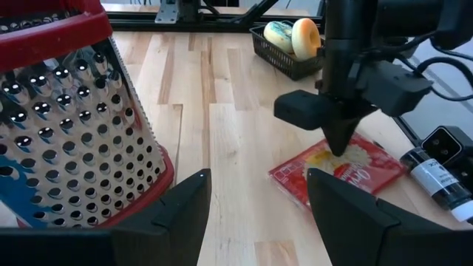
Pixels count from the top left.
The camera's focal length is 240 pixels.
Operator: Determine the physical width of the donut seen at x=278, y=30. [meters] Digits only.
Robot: 0.050
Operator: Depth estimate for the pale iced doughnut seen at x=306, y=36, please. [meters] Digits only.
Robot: 0.437
